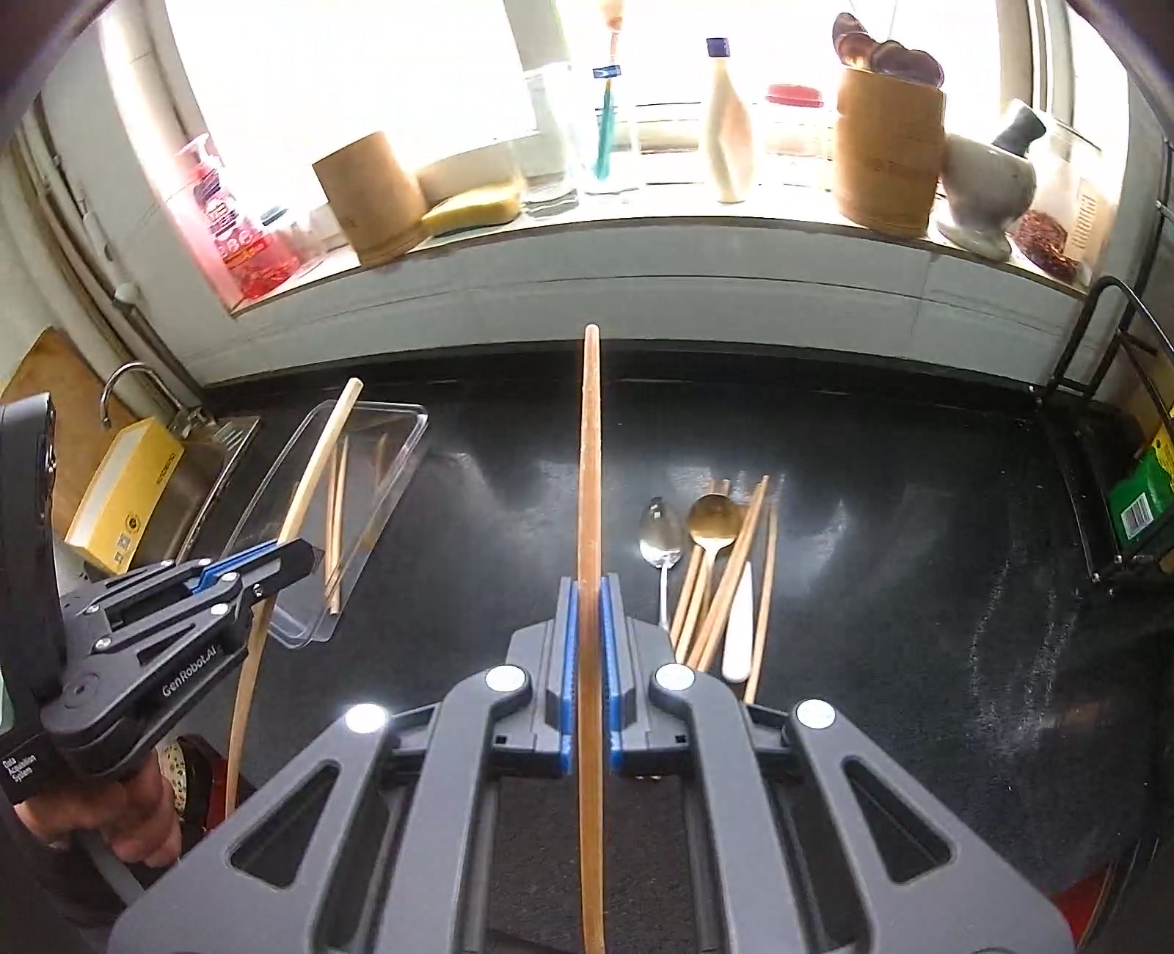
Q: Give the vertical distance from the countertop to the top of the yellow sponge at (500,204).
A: ~20.3 cm
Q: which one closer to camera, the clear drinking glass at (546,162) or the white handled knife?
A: The white handled knife
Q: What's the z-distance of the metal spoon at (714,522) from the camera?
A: ~32.7 cm
